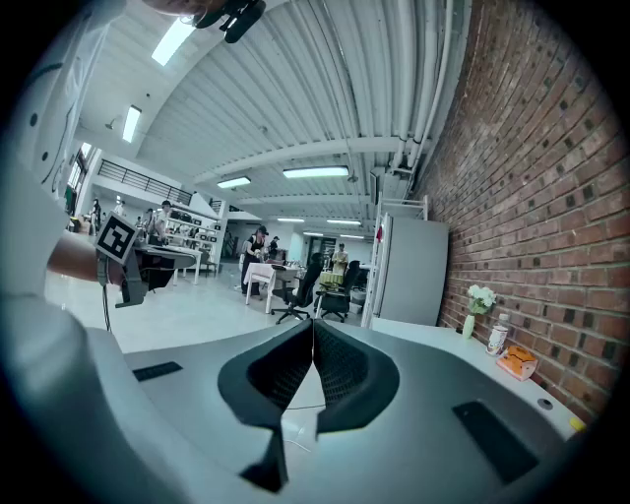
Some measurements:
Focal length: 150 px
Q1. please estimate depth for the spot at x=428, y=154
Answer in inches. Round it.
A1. About 59 inches.

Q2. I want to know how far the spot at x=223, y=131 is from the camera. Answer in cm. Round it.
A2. About 197 centimeters.

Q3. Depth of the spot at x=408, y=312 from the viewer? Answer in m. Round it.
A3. About 1.02 meters.

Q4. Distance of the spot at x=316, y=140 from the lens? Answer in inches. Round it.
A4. About 83 inches.

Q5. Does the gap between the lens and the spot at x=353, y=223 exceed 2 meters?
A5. Yes.

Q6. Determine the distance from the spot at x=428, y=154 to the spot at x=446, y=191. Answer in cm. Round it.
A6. About 84 centimeters.

